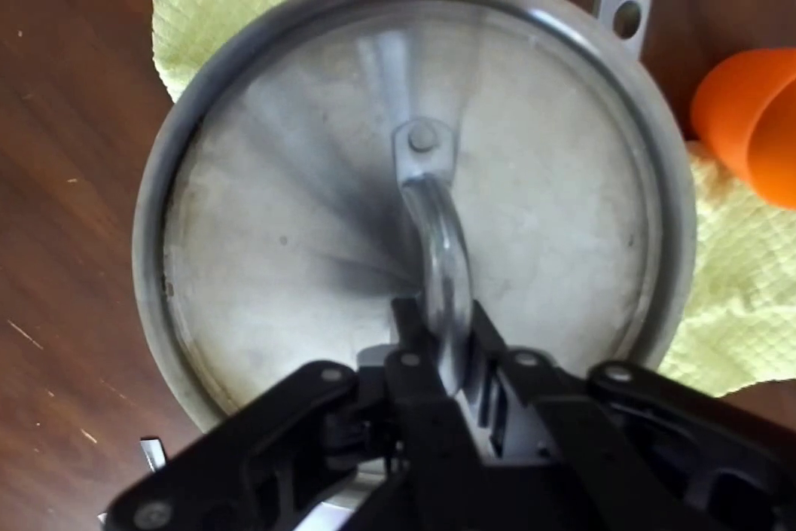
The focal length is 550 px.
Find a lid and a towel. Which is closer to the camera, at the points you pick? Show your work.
Lid: at (290, 242), depth ~ 19.1 cm
Towel: at (745, 341), depth ~ 41.2 cm
Comparison: 19.1 < 41.2
Closer: lid
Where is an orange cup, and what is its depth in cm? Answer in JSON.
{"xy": [754, 100], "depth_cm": 28.2}
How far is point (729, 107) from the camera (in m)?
0.30
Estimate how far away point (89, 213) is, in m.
0.42
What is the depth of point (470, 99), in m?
0.18
